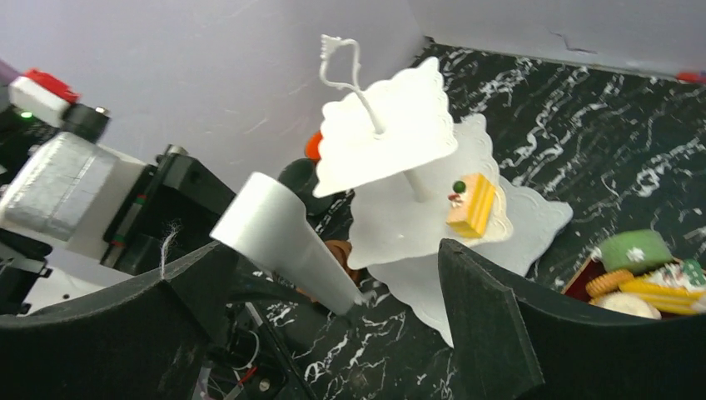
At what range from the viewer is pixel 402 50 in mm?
921

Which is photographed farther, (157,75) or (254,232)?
(157,75)

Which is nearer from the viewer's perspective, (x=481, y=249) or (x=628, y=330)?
(x=628, y=330)

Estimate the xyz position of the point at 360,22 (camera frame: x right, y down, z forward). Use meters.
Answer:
(0.015, -0.412, 0.821)

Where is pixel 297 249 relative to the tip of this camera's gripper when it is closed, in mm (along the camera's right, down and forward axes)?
(-19, 4, 23)

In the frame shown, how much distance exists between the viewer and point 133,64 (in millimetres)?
611

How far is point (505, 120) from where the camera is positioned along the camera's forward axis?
0.64 metres

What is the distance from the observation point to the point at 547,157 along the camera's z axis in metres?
0.56

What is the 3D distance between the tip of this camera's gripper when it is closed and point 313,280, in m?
0.06

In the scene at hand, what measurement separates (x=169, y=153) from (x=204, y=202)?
0.04 meters

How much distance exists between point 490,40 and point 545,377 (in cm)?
83.8

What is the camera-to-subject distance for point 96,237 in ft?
0.60

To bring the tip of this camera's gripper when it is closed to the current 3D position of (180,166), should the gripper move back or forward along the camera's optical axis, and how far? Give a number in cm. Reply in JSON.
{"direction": "forward", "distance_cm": 5.9}

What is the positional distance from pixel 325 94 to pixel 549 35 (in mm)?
471

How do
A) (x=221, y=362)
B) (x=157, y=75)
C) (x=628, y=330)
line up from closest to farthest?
1. (x=628, y=330)
2. (x=221, y=362)
3. (x=157, y=75)

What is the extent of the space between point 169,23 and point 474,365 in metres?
0.72

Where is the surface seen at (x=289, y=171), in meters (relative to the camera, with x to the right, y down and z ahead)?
(-0.129, -0.065, 0.727)

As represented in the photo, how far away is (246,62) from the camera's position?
2.349 ft

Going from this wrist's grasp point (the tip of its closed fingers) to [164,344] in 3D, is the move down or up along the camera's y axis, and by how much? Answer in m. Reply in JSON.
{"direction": "down", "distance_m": 0.018}

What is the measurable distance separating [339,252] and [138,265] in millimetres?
440

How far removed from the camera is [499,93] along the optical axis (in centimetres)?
68.7

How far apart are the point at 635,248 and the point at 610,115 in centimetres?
26.9

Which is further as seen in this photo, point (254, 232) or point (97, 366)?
point (254, 232)

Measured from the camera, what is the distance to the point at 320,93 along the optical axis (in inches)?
33.05

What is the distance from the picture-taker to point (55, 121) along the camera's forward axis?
5.94 inches

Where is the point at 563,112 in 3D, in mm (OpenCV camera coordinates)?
(347, -150, 593)

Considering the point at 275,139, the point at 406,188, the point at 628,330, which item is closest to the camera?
the point at 628,330
